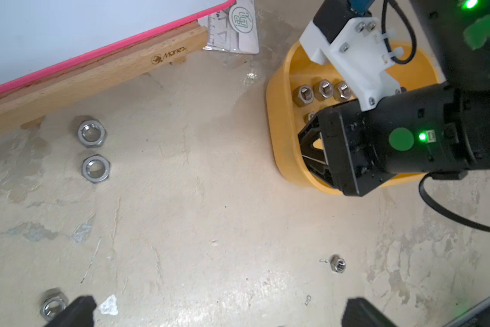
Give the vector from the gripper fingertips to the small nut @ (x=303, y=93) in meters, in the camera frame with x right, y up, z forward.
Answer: (0.102, 0.134, 0.242)
